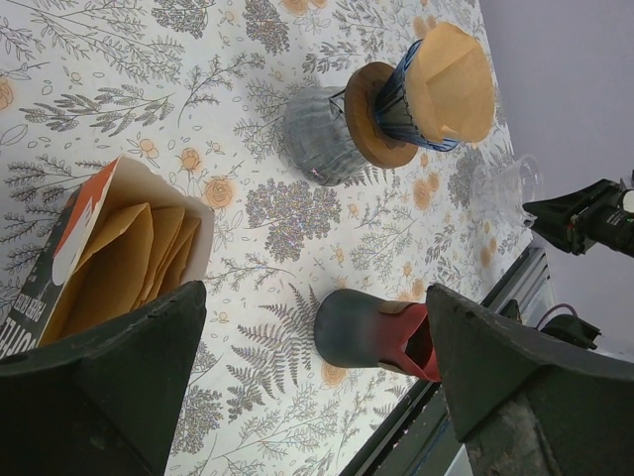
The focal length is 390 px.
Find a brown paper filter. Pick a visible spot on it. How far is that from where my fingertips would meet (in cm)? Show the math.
Where the fingertips would meet: pixel (313, 291), depth ≈ 14.9 cm
Brown paper filter: pixel (448, 76), depth ≈ 33.7 cm
Ahead = object depth - fingertip depth = 33.7 - 14.9 = 18.8 cm
Right of the fingertips ≈ 11.6 cm
Down from the fingertips ≈ -16.4 cm
Distance = √(ahead² + right² + down²) = √(18.8² + 11.6² + (-16.4)²) = 27.5 cm
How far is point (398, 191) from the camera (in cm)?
54.6
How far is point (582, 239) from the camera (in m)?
0.579
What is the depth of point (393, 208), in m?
0.537
